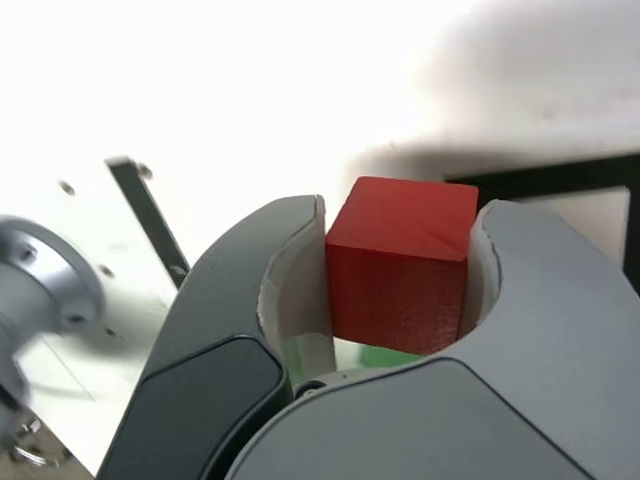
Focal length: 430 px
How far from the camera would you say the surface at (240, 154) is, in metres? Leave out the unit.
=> 0.229
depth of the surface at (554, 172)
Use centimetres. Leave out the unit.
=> 19.2
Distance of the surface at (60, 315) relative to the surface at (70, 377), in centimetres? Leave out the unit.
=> 13.2
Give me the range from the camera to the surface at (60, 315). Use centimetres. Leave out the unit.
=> 31.6
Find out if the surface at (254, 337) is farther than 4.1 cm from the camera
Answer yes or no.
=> Yes.
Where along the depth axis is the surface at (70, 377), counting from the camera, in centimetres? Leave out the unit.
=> 41.1
